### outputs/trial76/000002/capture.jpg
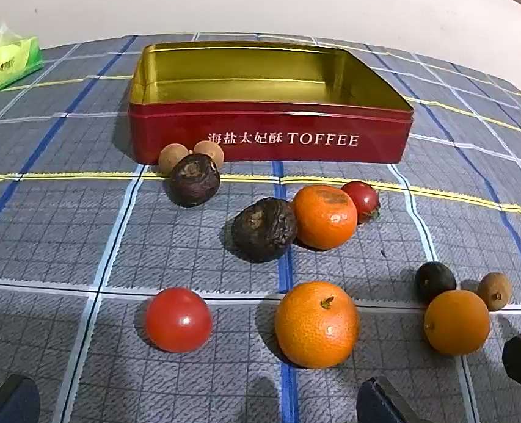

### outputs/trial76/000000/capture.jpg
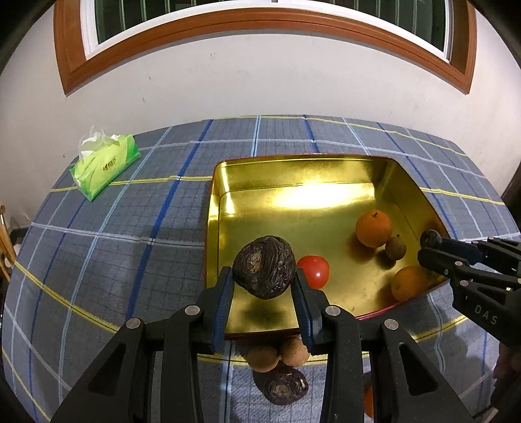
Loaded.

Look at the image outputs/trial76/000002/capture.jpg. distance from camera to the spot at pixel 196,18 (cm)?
About 70.2 cm
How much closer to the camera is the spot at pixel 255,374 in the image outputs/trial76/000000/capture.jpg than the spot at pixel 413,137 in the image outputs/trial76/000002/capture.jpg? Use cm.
25.1 cm
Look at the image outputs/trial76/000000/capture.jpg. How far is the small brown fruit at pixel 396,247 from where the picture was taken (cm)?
About 17.0 cm
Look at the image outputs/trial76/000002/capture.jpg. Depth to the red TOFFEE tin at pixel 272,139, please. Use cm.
About 28.9 cm
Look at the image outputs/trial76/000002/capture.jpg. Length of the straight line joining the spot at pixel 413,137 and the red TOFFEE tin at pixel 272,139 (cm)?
About 17.8 cm
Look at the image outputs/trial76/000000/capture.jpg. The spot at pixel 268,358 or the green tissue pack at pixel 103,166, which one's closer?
The spot at pixel 268,358
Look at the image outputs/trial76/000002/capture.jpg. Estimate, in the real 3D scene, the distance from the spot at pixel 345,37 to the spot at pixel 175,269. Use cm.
About 73.4 cm
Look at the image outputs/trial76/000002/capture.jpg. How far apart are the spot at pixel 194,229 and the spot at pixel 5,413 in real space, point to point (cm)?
About 17.2 cm
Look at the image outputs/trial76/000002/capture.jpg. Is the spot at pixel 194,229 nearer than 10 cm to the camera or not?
No
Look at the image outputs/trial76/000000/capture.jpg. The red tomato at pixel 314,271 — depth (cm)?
About 15.4 cm
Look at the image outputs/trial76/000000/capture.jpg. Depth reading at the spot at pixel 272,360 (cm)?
About 11.6 cm
